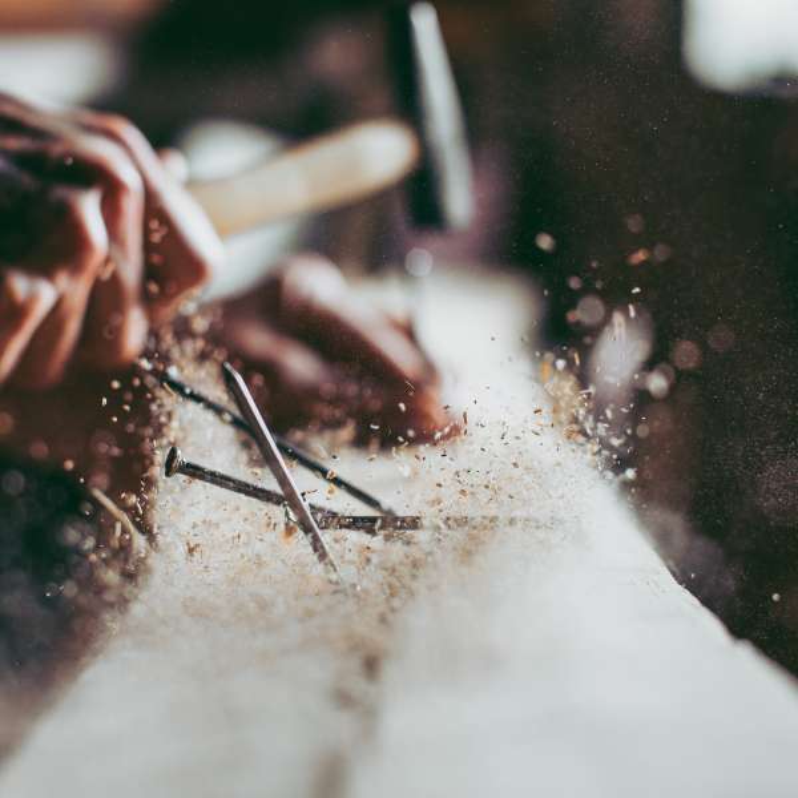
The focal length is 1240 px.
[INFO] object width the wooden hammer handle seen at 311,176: 3cm
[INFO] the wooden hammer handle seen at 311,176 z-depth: 55cm
